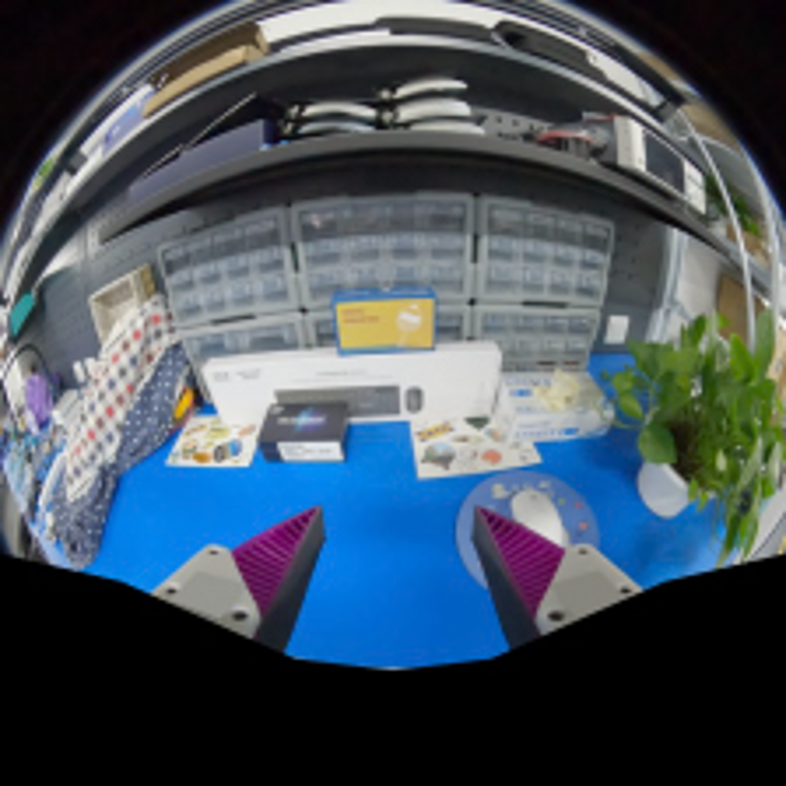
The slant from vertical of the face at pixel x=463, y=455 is 89 degrees.
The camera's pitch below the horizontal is 37 degrees.
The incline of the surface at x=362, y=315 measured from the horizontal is 88 degrees.
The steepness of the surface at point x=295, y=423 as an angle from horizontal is 3 degrees.
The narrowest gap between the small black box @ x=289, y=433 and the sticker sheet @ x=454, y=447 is 110 mm.
